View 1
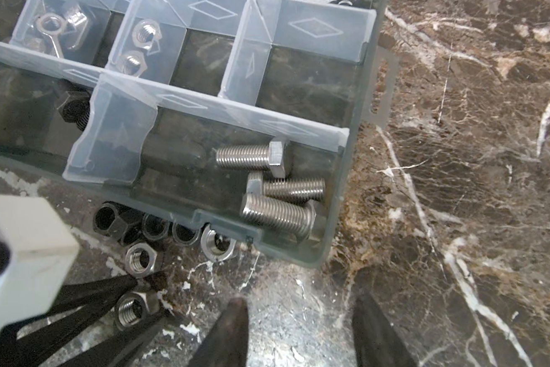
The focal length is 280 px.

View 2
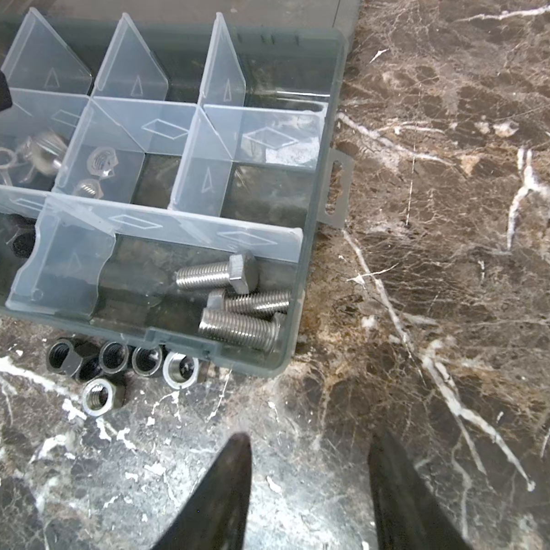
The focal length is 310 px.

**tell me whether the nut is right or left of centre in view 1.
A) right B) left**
B

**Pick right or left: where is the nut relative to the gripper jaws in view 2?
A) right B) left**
B

